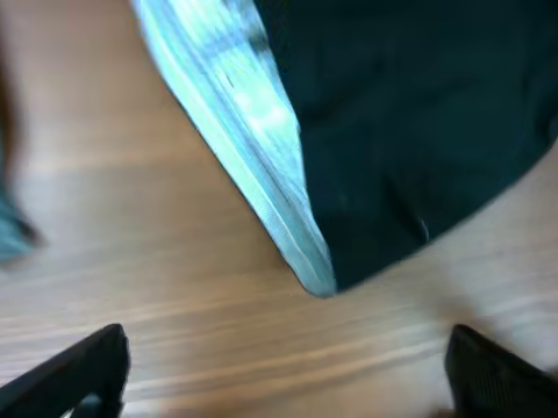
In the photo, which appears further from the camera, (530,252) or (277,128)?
(530,252)

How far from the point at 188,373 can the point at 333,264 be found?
0.596 feet

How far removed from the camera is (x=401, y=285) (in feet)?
1.380

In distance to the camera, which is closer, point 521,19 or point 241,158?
point 241,158

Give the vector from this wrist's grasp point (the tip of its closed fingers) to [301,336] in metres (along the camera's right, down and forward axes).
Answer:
(0.022, 0.101, 0.305)

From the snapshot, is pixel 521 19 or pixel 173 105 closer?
pixel 173 105

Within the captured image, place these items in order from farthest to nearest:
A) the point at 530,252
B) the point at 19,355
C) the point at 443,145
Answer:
the point at 530,252 → the point at 443,145 → the point at 19,355

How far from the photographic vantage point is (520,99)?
0.424m

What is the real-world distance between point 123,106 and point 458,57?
1.148 feet

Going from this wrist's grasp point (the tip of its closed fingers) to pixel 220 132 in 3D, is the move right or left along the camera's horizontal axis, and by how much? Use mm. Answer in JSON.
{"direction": "left", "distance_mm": 57}

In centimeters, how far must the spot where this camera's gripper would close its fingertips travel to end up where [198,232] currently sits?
28.7

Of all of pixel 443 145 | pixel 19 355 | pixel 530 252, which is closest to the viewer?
pixel 19 355

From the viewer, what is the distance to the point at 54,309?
1.143ft

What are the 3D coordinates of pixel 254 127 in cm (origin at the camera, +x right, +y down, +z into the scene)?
(-2.4, -7.8, 36.0)

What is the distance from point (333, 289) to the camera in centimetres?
39.6

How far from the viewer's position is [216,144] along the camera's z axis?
14.04 inches

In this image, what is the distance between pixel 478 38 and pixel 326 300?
33.2 cm

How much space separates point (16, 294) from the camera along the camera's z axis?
341 millimetres

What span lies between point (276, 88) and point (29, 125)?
0.726 feet

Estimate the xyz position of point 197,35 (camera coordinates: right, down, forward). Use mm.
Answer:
(-73, -156, 339)

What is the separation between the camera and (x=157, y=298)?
1.203 ft

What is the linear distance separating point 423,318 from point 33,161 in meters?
0.430

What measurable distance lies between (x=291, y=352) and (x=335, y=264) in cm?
10.5

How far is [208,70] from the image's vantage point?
1.132 feet

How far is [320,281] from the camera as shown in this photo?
389 millimetres

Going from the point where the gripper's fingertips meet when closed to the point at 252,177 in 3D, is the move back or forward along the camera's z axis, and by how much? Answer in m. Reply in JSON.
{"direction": "forward", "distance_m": 0.270}

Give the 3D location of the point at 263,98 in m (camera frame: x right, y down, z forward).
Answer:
(-0.015, -0.106, 0.359)
